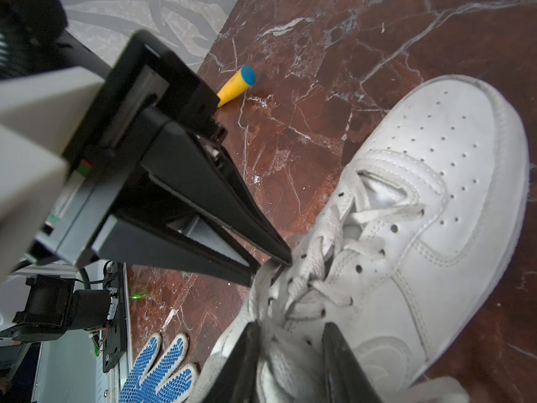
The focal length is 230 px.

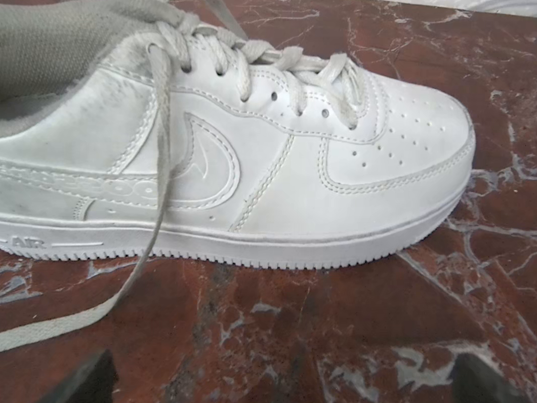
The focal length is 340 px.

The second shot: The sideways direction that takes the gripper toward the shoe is left.
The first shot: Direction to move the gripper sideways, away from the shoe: left.
